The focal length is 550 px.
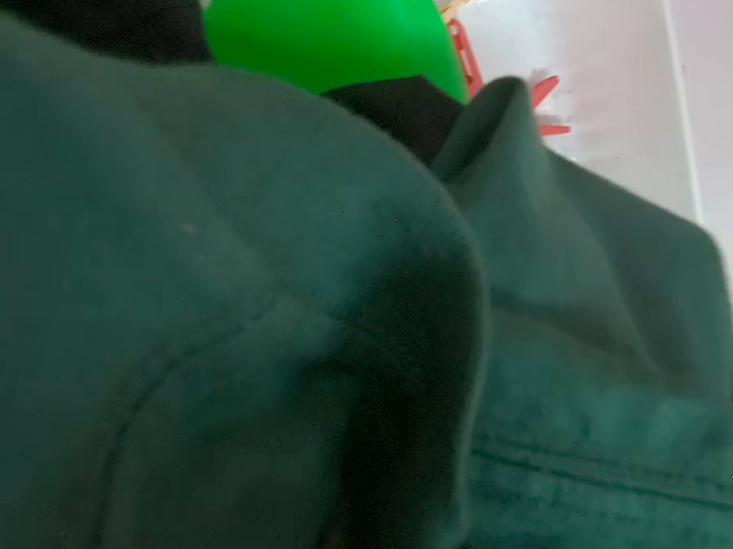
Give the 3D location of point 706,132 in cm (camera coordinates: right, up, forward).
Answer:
(25.6, 10.1, 39.8)

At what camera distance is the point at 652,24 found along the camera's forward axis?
25.9 cm

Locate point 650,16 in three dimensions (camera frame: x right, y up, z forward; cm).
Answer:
(14.2, 12.1, 25.8)

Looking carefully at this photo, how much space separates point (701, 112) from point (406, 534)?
16.75 inches

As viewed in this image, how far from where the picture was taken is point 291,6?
0.461ft

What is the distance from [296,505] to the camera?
84mm

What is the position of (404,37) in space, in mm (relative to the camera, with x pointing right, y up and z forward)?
(10, 61, 142)

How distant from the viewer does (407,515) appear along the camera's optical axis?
79mm

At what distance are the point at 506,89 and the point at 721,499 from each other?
0.257 feet

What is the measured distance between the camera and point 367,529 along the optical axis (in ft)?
0.272

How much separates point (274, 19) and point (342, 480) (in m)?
0.113

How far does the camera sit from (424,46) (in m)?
0.143

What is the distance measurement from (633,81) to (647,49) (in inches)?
0.64

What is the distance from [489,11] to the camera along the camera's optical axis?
0.273 meters

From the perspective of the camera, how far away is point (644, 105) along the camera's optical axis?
0.273 metres

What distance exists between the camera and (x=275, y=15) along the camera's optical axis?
0.143 m
